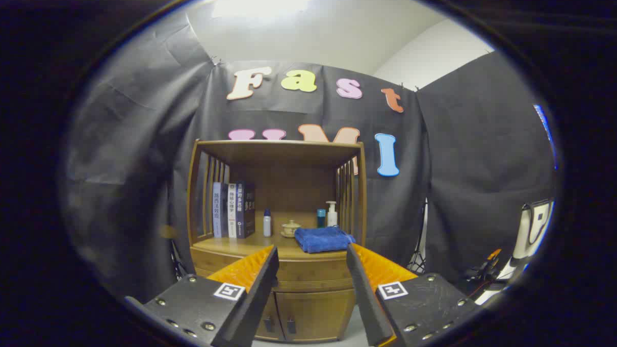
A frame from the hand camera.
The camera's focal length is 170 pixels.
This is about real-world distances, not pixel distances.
(1) For the log: distance between point (x=398, y=86) and point (x=237, y=158)?
Solution: 1649mm
(2) Point (x=299, y=132) vs point (x=346, y=242), which is nearer the lens?
Solution: point (x=346, y=242)
(3) how far away is point (x=244, y=92) from the camera in this shot
Solution: 962mm
(4) From the camera, how far is point (x=398, y=86)?
Solution: 1289mm
